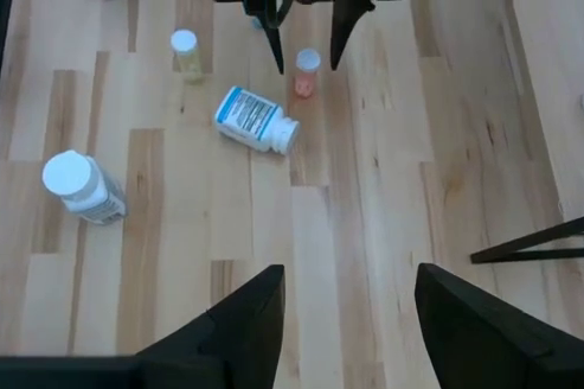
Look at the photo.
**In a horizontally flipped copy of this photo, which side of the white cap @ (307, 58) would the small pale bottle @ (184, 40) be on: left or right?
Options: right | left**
right

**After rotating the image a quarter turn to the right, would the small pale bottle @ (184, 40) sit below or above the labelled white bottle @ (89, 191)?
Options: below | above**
below

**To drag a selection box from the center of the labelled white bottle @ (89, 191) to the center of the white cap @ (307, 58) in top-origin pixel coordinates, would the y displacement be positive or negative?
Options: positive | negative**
negative

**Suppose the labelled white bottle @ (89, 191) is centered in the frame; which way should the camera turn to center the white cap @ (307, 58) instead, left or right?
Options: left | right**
right

